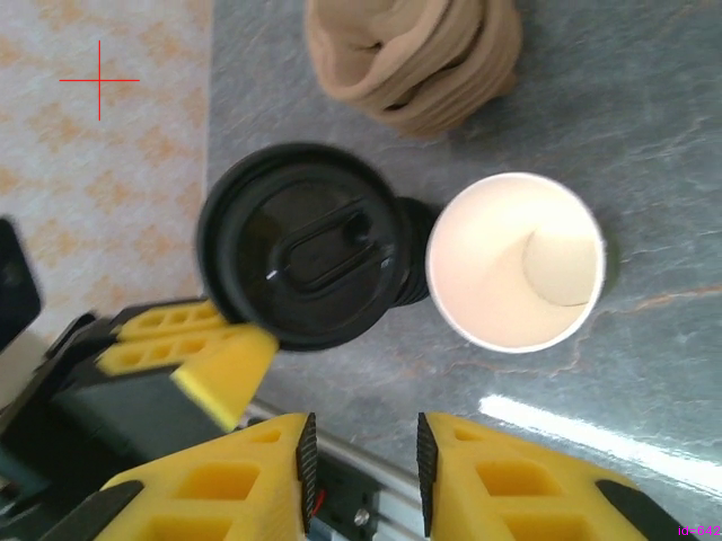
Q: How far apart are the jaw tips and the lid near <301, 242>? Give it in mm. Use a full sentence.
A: The distance from the fingertips to the lid near <301, 242> is 94 millimetres.
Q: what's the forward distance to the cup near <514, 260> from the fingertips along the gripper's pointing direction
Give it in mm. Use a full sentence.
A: The forward offset of the cup near <514, 260> from the gripper's fingertips along the gripper's pointing direction is 210 millimetres.
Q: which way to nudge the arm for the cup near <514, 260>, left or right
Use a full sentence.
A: From the hand's current position, the cup near <514, 260> is to the right.
